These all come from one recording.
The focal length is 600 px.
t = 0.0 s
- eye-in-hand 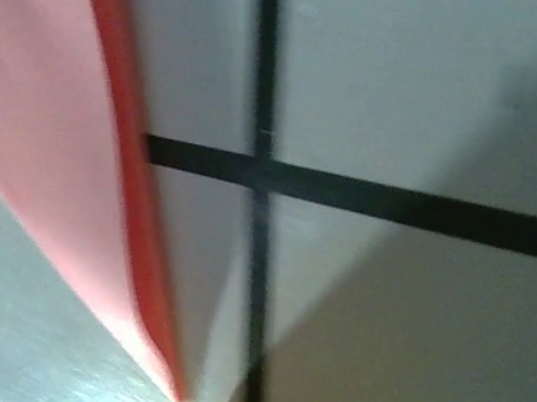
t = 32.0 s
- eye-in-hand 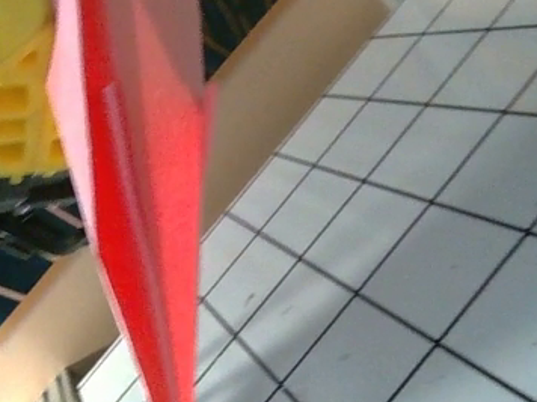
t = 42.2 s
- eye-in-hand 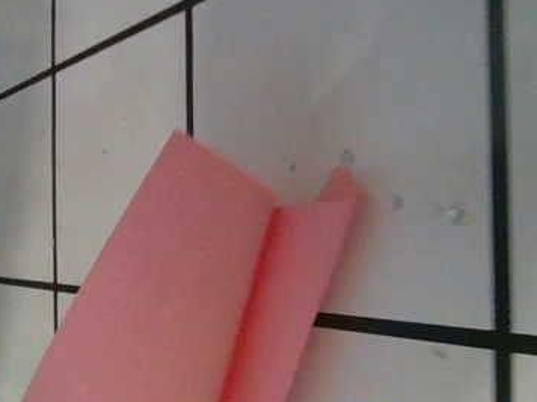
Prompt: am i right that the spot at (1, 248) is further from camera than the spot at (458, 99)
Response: Yes.

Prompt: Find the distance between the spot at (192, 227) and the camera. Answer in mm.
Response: 154 mm.

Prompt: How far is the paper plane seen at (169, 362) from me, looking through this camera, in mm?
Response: 151 mm.

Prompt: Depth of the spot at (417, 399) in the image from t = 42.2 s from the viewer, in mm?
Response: 137 mm.

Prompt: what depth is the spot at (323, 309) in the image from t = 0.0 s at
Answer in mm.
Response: 74 mm.

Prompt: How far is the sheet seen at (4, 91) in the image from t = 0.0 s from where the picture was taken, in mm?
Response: 90 mm.

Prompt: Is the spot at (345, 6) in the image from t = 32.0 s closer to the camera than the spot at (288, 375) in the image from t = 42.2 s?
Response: No.

